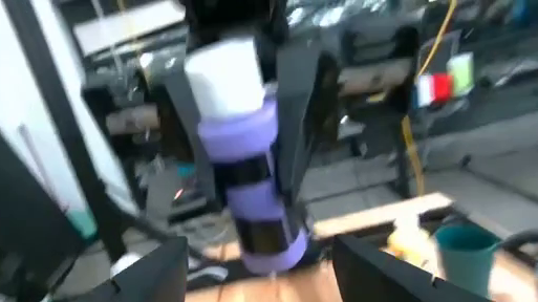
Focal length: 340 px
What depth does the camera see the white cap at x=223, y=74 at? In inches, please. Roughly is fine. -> 5
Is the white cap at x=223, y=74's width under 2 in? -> yes
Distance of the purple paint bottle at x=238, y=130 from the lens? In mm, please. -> 123
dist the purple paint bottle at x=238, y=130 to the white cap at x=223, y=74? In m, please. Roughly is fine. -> 0.02
